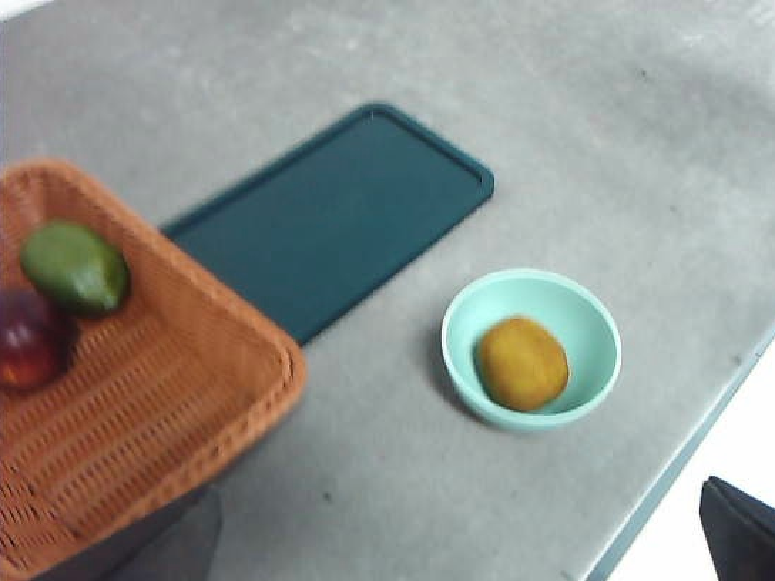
Relative to the jaws, the side-to-side position of the mint-green bowl at (546, 298) is 2.3 inches to the right.
Measured left/right from the fingertips, the brown wicker basket at (178, 378) sits 7.7 inches to the left.
The remaining forward travel before the fingers are even with the mint-green bowl at (546, 298) is 13.8 inches.
To be level with the brown wicker basket at (178, 378), the gripper must still advance 12.0 inches.
